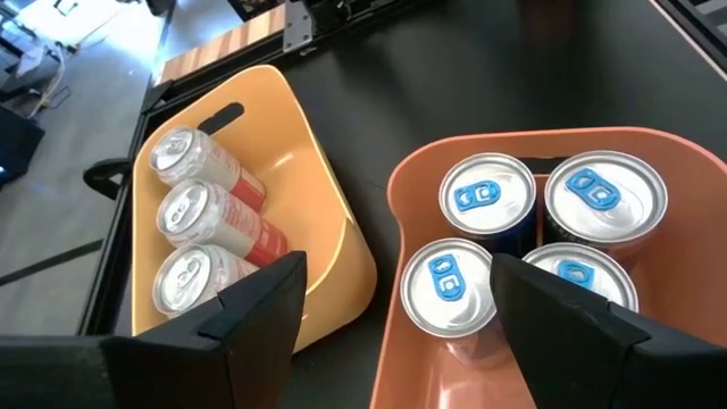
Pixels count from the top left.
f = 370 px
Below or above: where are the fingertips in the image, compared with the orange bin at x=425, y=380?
above
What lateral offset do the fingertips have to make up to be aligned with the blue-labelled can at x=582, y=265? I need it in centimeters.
right by 9
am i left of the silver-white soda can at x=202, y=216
no
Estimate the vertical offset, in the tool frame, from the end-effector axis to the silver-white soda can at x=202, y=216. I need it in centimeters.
down by 6
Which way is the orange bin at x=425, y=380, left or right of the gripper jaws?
right
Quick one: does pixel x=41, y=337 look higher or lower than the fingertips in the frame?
lower
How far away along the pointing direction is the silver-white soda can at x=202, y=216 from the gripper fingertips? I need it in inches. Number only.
7
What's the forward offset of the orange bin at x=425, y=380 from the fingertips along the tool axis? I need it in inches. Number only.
5
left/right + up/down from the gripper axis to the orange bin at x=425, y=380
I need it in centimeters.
right by 3, down by 17
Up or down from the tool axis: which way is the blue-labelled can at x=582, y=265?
down
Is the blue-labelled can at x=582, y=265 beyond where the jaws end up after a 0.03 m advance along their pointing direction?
yes
